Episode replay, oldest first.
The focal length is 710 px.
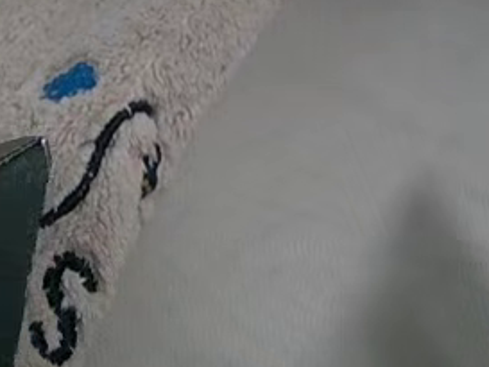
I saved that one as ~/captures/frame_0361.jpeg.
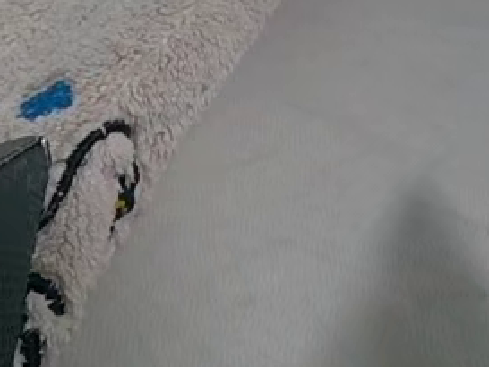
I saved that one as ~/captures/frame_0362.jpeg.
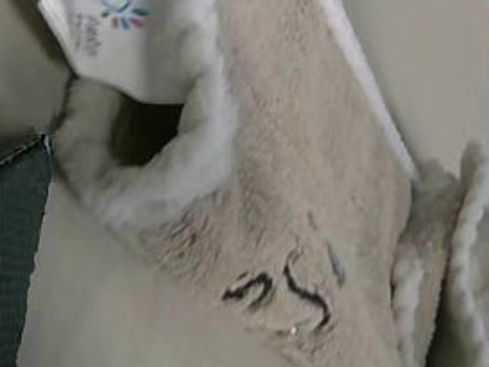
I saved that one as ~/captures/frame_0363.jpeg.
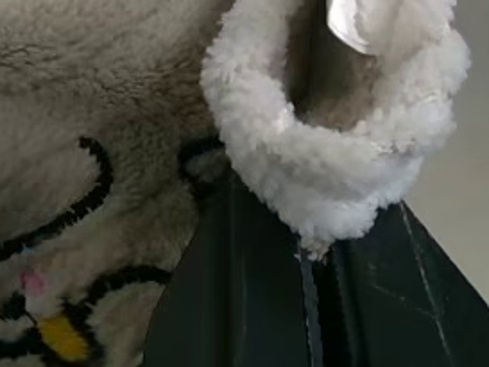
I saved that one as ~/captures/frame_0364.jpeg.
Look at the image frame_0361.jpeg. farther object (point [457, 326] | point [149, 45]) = point [149, 45]
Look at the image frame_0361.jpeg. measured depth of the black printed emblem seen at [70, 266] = 4 inches
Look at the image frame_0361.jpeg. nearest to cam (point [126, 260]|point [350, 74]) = point [126, 260]
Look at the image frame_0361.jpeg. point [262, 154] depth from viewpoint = 5 inches
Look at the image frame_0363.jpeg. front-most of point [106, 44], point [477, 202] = point [106, 44]
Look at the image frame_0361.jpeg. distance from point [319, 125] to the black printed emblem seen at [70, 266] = 2 inches
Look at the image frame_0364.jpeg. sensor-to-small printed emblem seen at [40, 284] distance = 4 inches
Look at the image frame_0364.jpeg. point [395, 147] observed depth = 3 inches
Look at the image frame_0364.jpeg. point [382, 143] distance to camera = 3 inches
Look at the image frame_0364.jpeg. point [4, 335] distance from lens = 4 inches
